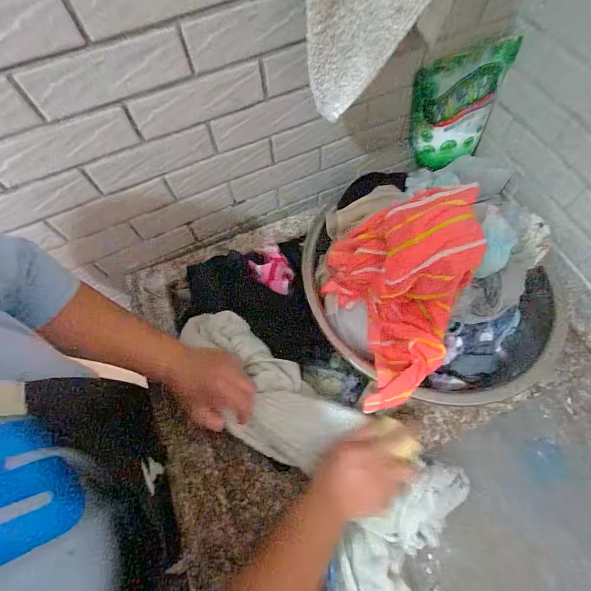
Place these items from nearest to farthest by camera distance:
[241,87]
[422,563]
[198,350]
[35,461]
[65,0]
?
[35,461], [65,0], [241,87], [198,350], [422,563]

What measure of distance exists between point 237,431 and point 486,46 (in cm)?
61.5

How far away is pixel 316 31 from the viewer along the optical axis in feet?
1.03

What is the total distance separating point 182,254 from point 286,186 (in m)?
0.21

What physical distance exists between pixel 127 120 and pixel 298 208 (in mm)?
303

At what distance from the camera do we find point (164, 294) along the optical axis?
1.734 ft

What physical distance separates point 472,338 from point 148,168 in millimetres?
490

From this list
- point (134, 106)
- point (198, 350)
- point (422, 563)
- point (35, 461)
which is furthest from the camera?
point (422, 563)

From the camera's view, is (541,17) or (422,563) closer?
(541,17)

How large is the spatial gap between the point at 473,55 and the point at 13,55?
528mm

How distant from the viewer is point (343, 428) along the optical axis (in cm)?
44.2

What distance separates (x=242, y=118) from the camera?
1.325ft

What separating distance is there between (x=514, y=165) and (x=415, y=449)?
0.46 metres

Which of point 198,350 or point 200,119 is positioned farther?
point 198,350

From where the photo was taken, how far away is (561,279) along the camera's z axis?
509 millimetres

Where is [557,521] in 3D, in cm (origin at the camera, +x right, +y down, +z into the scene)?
(40.2, 34.6, 50.9)

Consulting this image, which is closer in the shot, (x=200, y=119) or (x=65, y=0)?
(x=65, y=0)

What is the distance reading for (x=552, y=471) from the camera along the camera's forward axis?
53.1 centimetres

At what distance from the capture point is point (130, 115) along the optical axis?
346 millimetres

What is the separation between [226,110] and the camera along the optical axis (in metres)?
0.39

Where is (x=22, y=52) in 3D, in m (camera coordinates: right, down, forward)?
(-0.223, -0.199, 0.271)

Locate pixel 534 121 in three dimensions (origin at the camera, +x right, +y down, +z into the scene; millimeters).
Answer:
(347, -253, 482)

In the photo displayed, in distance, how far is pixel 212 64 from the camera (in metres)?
0.34
